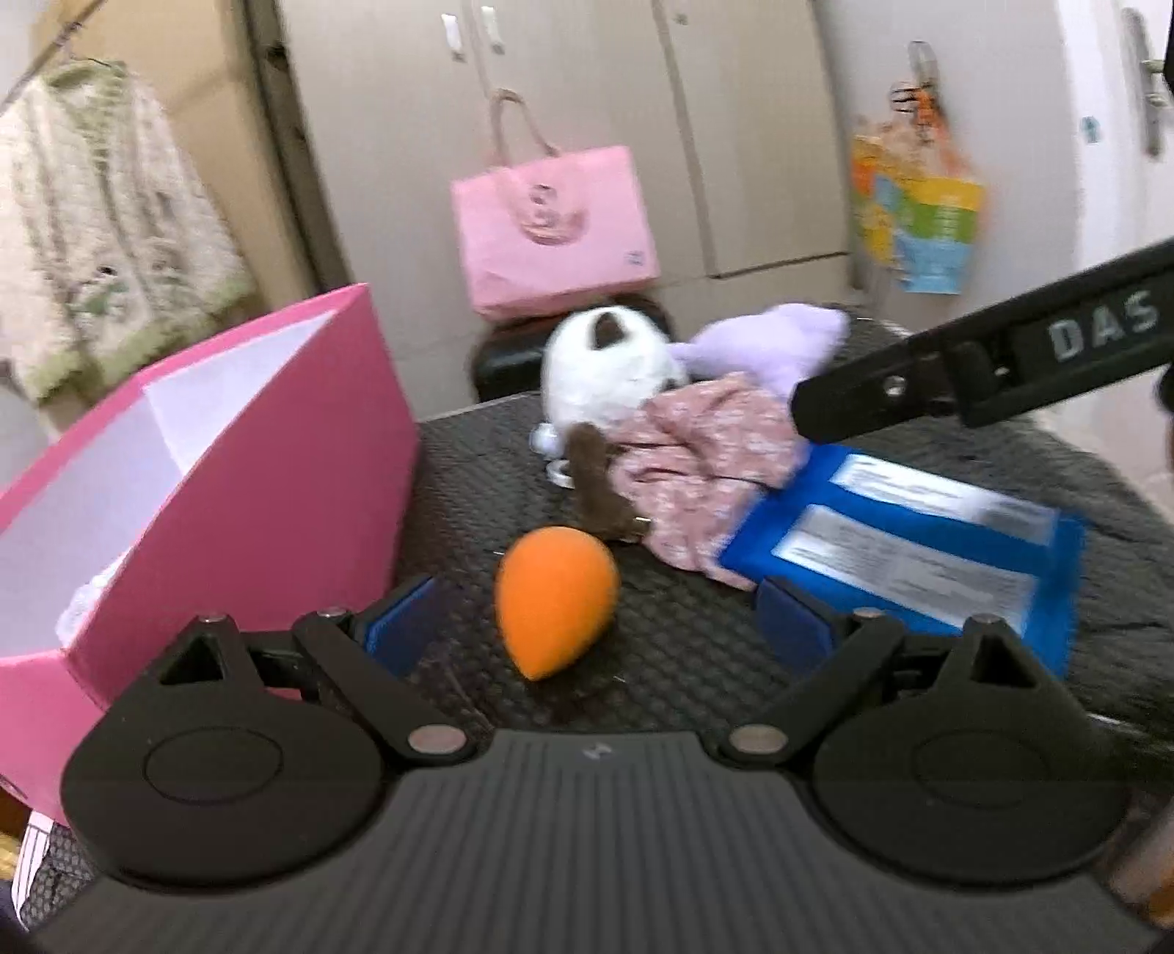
Q1. Which way must the camera pan, left or right, for the pink box located at [250, 468] to leave the frame without ever passing the middle?
A1. Right

Q2. If you stood behind the lens, would the orange egg-shaped sponge be on your right compared to the blue packet located at [935, 551]?
A2. No

Q3. Which direction, right or left as seen in the image, should the blue packet located at [935, 551] be nudged to get it farther from the orange egg-shaped sponge?
A3. Right

